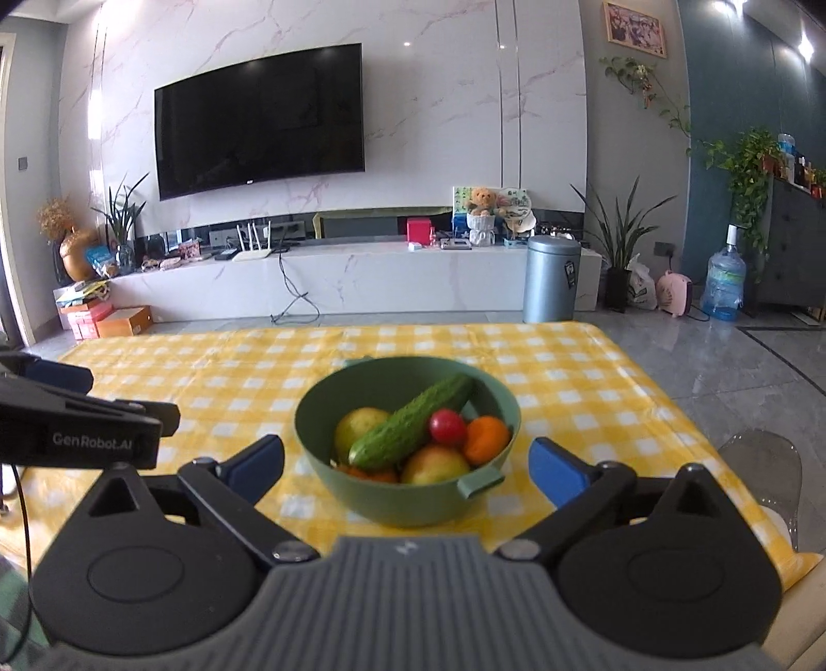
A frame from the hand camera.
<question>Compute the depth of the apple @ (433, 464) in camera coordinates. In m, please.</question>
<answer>0.298 m</answer>
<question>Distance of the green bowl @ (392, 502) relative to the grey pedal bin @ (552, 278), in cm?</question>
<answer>153.0 cm</answer>
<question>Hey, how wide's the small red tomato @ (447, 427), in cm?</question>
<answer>3.4 cm</answer>
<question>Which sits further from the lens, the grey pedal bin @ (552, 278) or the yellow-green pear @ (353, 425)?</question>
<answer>The grey pedal bin</answer>
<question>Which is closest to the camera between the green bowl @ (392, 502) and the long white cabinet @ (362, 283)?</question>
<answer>The green bowl</answer>
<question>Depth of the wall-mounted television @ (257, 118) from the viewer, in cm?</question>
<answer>162.0 cm</answer>
